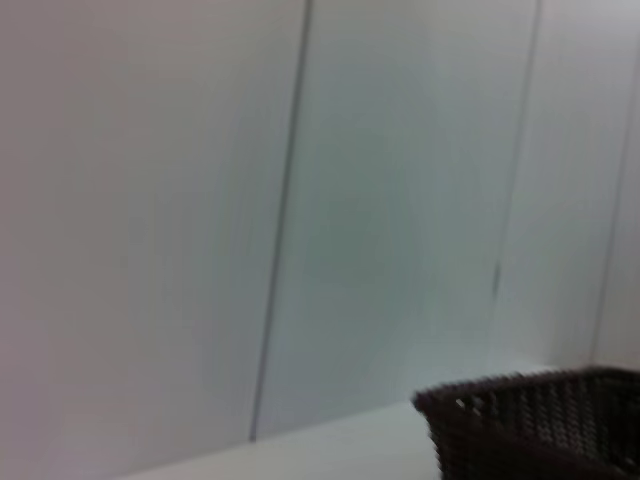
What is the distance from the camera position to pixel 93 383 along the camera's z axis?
39.4 cm

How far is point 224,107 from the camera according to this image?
429 millimetres

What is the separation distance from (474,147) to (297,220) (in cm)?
25.3

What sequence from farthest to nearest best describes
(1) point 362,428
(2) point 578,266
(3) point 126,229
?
(2) point 578,266 → (1) point 362,428 → (3) point 126,229

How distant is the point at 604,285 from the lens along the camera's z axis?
96.1 centimetres

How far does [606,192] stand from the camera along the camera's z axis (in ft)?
2.959

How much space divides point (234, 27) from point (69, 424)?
284mm

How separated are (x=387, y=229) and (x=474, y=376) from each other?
26.6 cm

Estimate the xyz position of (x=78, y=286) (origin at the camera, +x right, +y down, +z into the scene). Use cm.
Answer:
(-14.4, 2.7, 37.6)

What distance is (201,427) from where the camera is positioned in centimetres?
46.4

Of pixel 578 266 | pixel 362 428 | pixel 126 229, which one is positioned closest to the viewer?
pixel 126 229

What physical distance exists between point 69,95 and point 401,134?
30.7 cm

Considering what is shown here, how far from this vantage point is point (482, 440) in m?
0.340

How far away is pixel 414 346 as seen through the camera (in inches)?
25.23

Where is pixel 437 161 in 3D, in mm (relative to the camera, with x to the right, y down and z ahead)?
(124, -81, 609)

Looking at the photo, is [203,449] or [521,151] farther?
[521,151]

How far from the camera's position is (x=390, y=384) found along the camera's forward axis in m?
0.625

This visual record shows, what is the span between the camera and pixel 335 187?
1.703ft

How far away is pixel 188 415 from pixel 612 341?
0.823 meters

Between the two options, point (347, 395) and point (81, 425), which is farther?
point (347, 395)

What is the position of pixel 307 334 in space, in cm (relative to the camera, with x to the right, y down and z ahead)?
(-0.5, 8.0, 52.6)

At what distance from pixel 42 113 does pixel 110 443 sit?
0.218 m
